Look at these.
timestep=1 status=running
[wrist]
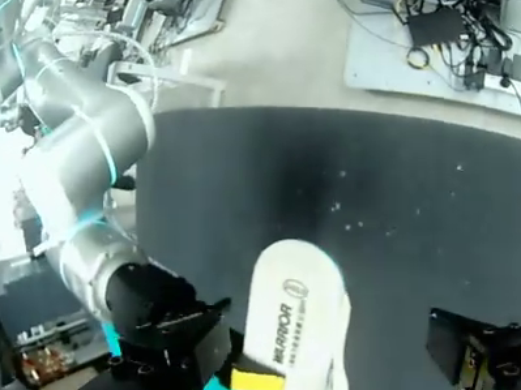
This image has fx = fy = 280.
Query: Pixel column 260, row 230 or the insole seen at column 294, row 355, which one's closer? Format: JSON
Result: {"result": "insole seen at column 294, row 355"}
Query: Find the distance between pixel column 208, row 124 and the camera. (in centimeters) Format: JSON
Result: {"result_cm": 45.2}
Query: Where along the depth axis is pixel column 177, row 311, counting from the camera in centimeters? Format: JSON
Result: {"result_cm": 22.3}
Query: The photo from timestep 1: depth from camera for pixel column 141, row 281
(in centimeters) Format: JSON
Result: {"result_cm": 23.2}
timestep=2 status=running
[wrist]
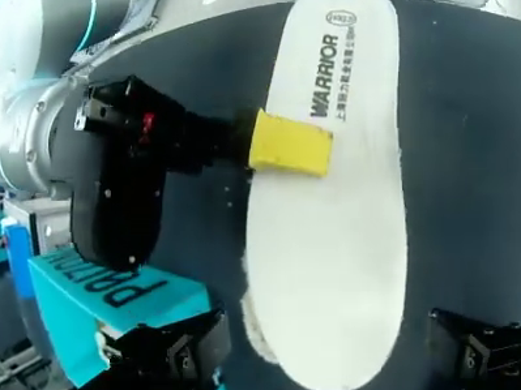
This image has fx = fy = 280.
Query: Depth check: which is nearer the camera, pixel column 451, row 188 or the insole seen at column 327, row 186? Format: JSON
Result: {"result": "insole seen at column 327, row 186"}
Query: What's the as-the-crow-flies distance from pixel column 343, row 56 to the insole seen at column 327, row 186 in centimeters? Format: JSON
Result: {"result_cm": 7.2}
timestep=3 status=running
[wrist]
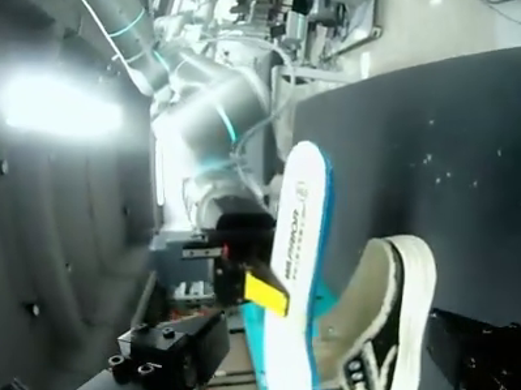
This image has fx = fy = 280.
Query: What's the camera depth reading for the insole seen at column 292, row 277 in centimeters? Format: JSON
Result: {"result_cm": 18.3}
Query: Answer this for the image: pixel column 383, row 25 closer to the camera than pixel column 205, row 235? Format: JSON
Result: {"result": false}
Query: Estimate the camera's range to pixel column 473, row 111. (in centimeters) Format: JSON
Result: {"result_cm": 17.6}
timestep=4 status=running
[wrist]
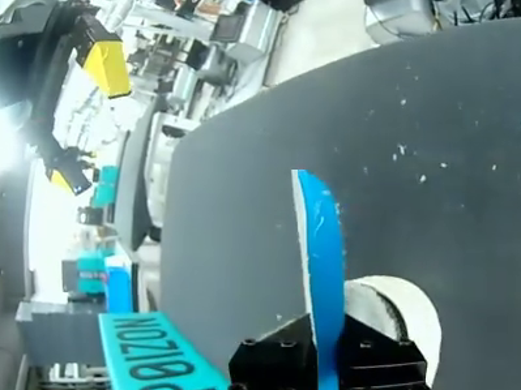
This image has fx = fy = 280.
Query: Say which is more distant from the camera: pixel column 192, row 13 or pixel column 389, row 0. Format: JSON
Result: {"result": "pixel column 192, row 13"}
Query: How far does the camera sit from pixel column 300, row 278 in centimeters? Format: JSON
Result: {"result_cm": 22.7}
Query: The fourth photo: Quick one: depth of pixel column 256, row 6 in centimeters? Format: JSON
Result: {"result_cm": 167.9}
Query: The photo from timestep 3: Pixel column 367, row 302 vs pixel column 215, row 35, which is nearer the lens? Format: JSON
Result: {"result": "pixel column 367, row 302"}
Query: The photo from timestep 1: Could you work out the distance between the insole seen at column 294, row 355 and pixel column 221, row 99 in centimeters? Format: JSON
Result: {"result_cm": 154.9}
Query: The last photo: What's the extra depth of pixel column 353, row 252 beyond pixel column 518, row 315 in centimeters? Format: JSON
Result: {"result_cm": 10.1}
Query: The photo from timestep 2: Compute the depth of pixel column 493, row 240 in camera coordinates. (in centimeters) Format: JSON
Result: {"result_cm": 20.8}
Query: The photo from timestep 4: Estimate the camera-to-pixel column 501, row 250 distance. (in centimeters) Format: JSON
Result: {"result_cm": 10.4}
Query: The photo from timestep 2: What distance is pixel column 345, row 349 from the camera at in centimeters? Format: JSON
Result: {"result_cm": 12.5}
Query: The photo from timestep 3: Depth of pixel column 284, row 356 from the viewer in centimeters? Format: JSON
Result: {"result_cm": 19.1}
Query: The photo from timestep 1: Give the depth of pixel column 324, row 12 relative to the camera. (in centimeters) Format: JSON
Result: {"result_cm": 107.0}
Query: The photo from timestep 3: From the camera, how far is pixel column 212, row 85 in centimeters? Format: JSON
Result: {"result_cm": 38.1}
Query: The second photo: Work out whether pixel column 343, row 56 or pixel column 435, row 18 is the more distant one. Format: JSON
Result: {"result": "pixel column 435, row 18"}
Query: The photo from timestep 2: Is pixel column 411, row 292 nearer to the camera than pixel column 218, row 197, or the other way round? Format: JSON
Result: {"result": "pixel column 411, row 292"}
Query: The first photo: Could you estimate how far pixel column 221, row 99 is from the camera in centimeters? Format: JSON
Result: {"result_cm": 154.2}
